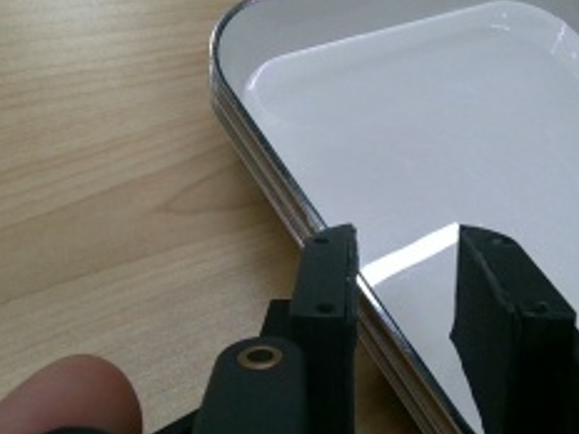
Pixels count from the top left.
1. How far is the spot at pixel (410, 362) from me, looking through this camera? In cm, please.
9 cm.
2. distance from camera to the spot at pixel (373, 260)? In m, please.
0.14 m.
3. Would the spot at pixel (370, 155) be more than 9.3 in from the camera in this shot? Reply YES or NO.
NO.
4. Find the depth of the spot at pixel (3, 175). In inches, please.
6 in.
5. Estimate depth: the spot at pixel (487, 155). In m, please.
0.17 m.
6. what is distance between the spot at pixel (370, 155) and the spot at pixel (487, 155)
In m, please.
0.04 m.
